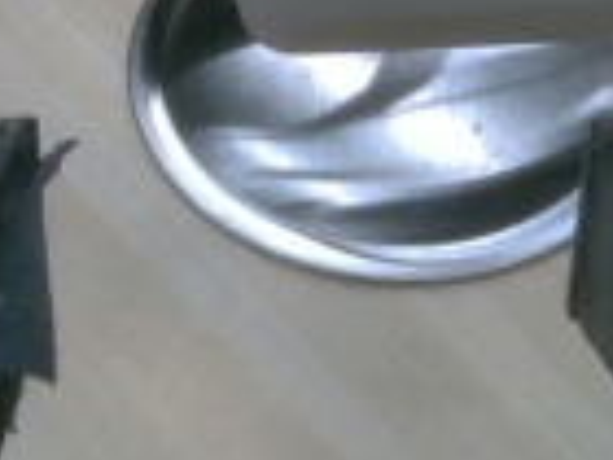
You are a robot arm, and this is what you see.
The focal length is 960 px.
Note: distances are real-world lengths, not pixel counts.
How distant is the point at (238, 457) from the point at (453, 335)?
5.7 centimetres
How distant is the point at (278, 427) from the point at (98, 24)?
13.3 centimetres
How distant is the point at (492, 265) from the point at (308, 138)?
5.7 centimetres
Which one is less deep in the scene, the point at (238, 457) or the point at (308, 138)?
the point at (238, 457)
